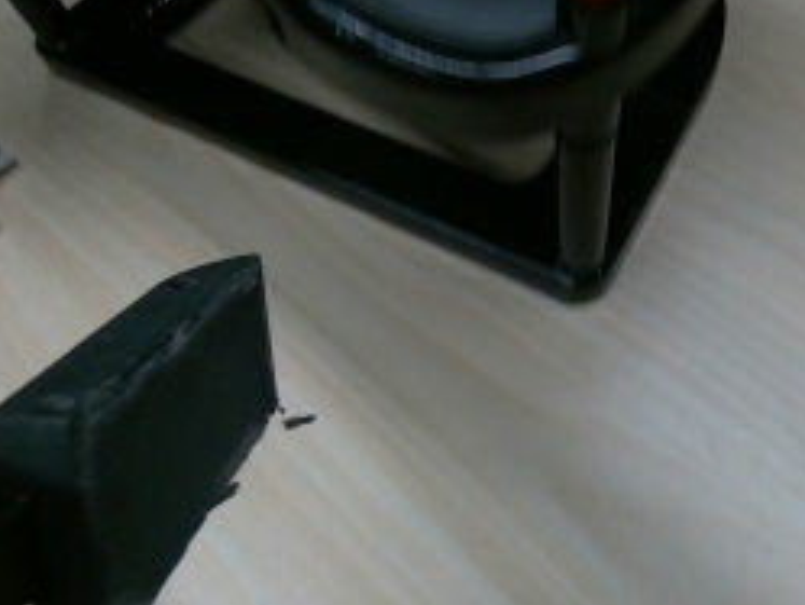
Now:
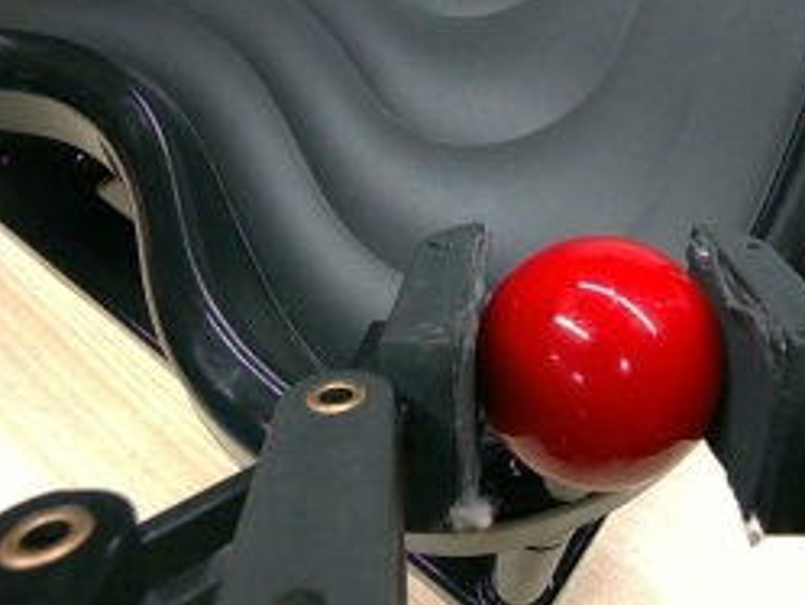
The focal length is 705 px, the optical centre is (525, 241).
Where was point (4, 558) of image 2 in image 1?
on the gripper
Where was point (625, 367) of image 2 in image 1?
moved
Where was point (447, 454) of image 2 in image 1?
on the gripper
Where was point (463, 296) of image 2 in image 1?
on the gripper
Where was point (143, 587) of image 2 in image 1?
on the gripper
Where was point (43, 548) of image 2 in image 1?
on the gripper
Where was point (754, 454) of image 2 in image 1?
on the gripper
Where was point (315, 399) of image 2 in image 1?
on the gripper
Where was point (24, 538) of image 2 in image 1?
on the gripper
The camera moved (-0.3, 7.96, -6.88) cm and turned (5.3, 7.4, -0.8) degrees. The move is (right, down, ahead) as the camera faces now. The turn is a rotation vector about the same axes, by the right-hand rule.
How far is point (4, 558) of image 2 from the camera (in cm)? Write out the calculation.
Match in image 1: it moves with the camera, so can't triangulate
Depth by eye ≈ 5.3 cm
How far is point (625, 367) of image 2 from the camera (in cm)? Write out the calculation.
Match in image 1: it moved, so can't triangulate
Depth by eye ≈ 8.2 cm
